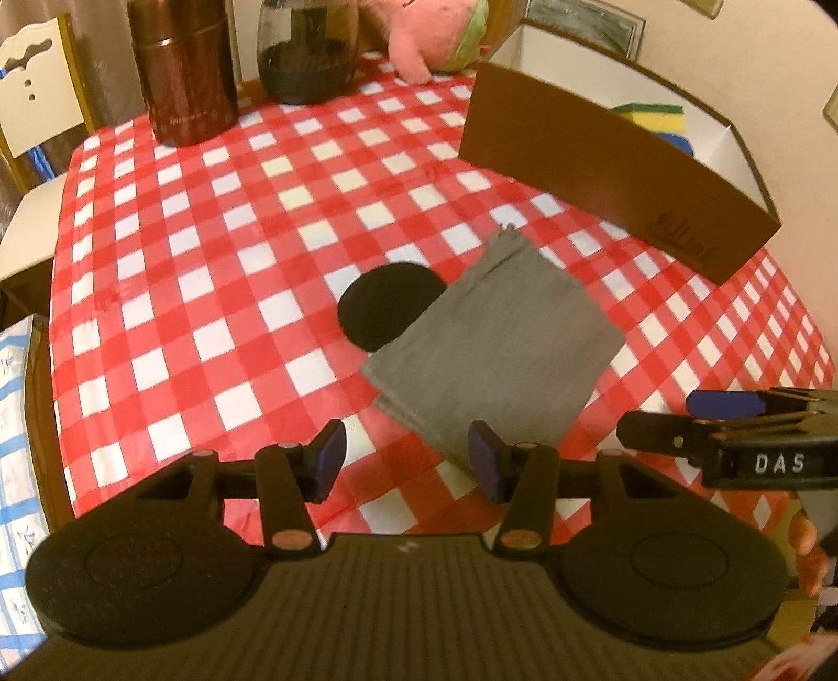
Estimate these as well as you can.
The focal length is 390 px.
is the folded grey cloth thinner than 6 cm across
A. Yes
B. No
B
